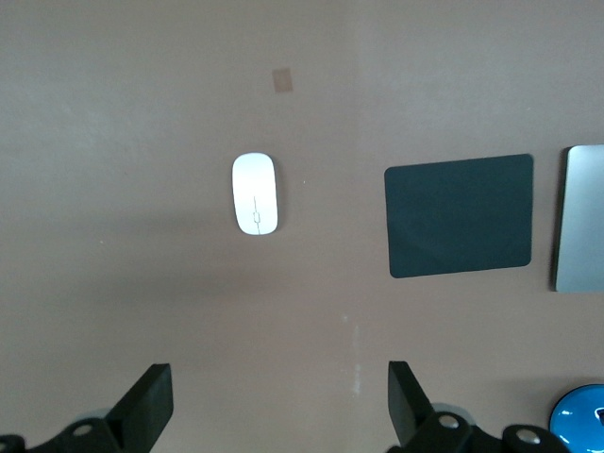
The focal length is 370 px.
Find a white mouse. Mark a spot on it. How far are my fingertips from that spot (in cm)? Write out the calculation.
Where the fingertips would meet: at (282, 368), depth ≈ 16.4 cm
White mouse: at (255, 189), depth ≈ 50.7 cm
Ahead = object depth - fingertip depth = 50.7 - 16.4 = 34.3 cm
Right of the fingertips ≈ -5.8 cm
Down from the fingertips ≈ -11.9 cm
Straight-line distance = √(ahead² + right² + down²) = √(34.3² + (-5.8)² + (-11.9)²) = 36.8 cm
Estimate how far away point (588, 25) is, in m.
0.462
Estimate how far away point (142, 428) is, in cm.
12.2
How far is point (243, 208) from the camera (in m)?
0.514
